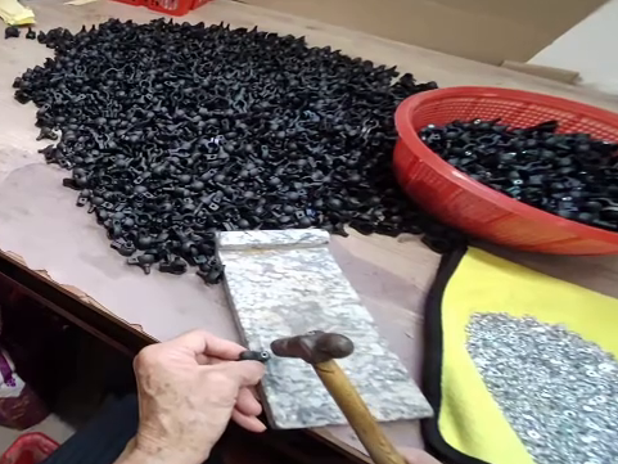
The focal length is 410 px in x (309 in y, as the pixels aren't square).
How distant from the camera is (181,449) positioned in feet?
0.744

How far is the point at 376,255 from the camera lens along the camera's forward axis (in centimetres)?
49.5

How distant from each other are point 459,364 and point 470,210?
18.9 cm

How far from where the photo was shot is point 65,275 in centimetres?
31.3

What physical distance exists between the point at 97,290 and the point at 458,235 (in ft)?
1.293

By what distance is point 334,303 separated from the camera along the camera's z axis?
15.86 inches

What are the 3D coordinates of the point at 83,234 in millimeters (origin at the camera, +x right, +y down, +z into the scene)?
(-200, 3, 351)

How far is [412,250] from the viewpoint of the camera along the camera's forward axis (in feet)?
1.714

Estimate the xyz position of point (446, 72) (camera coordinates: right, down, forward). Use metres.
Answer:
(0.212, -0.374, 0.927)

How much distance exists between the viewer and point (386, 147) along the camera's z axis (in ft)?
2.030

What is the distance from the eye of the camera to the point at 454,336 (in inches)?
16.69

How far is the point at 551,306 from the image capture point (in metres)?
0.525

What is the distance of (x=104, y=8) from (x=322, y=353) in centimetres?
92.8

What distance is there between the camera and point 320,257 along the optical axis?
43.5cm

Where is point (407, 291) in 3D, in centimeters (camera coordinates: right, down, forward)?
(8.1, 7.4, 47.3)

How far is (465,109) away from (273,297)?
1.406ft

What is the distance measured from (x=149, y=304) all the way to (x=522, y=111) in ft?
1.829
